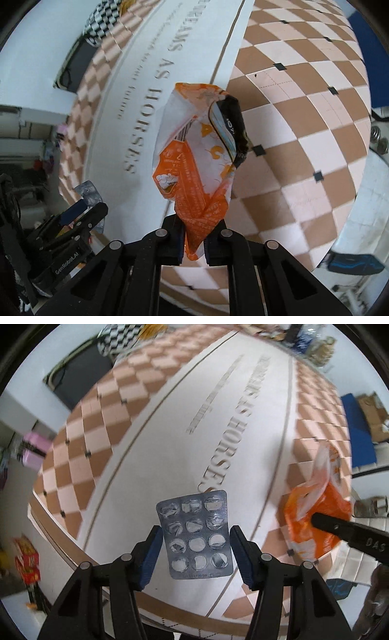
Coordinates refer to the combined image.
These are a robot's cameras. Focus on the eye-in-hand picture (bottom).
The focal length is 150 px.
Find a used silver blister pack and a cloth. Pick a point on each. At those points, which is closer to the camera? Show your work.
Used silver blister pack: pixel (197, 535), depth ≈ 11.2 cm
Cloth: pixel (170, 421), depth ≈ 25.2 cm
Comparison: 11.2 < 25.2
Closer to the camera: used silver blister pack
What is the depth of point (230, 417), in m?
0.26
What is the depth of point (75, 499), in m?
0.22
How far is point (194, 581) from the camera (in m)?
0.20
